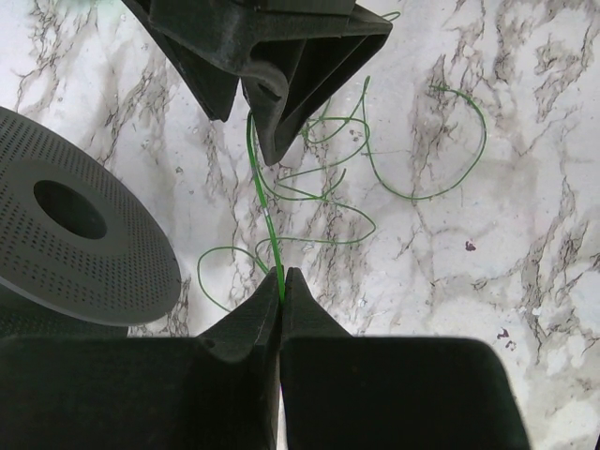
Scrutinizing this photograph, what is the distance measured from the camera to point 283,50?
9.8 cm

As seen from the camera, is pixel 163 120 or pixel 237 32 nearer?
pixel 237 32

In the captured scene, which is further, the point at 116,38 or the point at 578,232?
the point at 116,38

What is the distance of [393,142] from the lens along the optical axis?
12.95 inches

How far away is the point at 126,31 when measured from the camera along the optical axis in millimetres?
368

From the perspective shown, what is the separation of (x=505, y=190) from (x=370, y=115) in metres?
0.134

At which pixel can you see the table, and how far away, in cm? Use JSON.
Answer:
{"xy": [525, 187], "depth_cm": 31.3}

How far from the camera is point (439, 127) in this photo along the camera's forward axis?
324 millimetres

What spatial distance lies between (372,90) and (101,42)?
0.279m

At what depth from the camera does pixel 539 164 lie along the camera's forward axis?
0.312 m

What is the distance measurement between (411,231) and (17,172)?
0.294 meters

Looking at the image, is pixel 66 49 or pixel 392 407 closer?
pixel 392 407

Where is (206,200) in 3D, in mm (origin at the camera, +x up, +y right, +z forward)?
(28, -92, 352)

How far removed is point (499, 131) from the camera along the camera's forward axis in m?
0.317

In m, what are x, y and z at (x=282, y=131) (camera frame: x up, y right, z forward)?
(0.043, -0.009, 0.161)

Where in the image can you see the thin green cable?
(265, 202)

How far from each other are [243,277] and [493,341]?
0.228 metres

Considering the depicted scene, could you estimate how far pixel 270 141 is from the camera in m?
0.157

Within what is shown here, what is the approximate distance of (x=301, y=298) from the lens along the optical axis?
0.107 m
